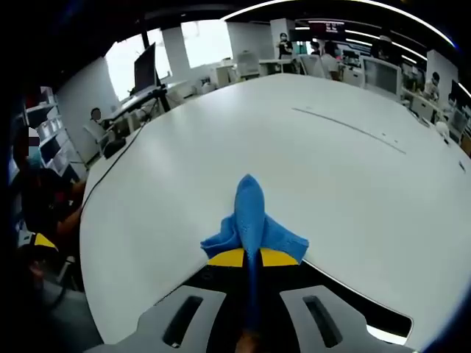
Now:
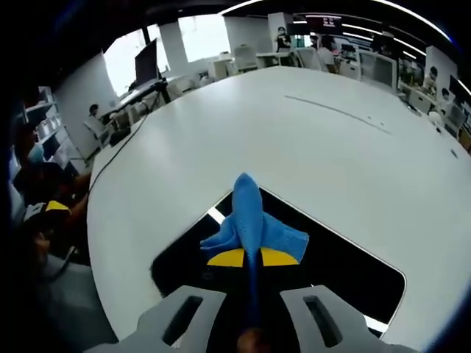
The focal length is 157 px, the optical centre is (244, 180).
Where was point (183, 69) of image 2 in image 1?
[185, 75]
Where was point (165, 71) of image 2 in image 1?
[167, 77]
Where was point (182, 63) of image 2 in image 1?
[184, 69]
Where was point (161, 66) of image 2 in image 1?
[161, 72]
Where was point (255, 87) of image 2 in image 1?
[258, 96]
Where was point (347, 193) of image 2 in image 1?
[366, 237]
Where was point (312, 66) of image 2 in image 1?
[315, 73]
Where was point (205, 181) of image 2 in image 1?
[201, 220]
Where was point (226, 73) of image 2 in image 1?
[228, 79]
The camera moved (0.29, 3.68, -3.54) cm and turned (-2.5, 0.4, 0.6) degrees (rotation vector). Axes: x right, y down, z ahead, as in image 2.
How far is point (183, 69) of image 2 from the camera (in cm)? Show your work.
Same point in image 1: (185, 75)
Lens distortion: too large to triangulate
Depth ≈ 351.6 cm
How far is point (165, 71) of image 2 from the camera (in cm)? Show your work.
Same point in image 1: (167, 77)
Lens distortion: too large to triangulate
Depth ≈ 328.1 cm
